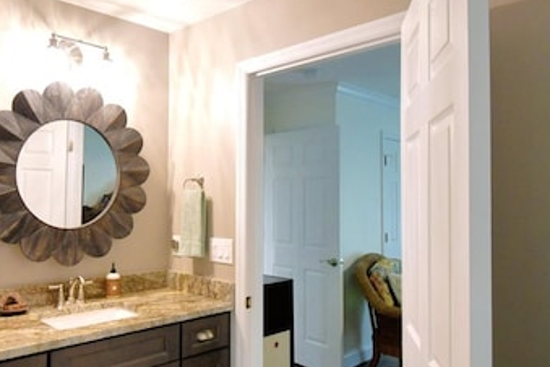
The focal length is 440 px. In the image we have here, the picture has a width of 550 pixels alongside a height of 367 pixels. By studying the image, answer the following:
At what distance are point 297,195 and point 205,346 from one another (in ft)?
6.82

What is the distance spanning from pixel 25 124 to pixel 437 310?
73.8 inches

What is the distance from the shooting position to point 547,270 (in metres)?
1.46

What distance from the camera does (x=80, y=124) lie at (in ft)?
7.11

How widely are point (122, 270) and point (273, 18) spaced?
1556 mm

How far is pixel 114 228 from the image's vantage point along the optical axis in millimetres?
2264

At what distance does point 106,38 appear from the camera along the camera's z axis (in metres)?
2.31

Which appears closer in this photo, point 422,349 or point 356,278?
point 422,349

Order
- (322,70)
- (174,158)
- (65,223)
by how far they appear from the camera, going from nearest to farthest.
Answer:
1. (65,223)
2. (174,158)
3. (322,70)

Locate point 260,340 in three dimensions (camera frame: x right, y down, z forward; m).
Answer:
(-0.09, 0.80, 2.26)

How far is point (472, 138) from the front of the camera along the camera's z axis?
3.04 feet

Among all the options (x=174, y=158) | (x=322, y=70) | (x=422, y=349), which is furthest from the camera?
(x=322, y=70)

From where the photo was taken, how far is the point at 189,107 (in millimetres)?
2509

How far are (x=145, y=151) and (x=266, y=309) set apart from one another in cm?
125

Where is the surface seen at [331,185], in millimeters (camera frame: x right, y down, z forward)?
(431, 19, 3736)

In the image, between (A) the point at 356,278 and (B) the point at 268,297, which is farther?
(A) the point at 356,278

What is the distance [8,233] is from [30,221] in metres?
0.11

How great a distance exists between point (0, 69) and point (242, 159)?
1.25 meters

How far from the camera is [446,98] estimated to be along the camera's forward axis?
3.60 ft

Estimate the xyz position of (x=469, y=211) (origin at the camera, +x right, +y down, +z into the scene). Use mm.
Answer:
(368, 55, 934)

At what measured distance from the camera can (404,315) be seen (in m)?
1.65

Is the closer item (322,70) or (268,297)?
(268,297)

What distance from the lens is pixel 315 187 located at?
385 cm
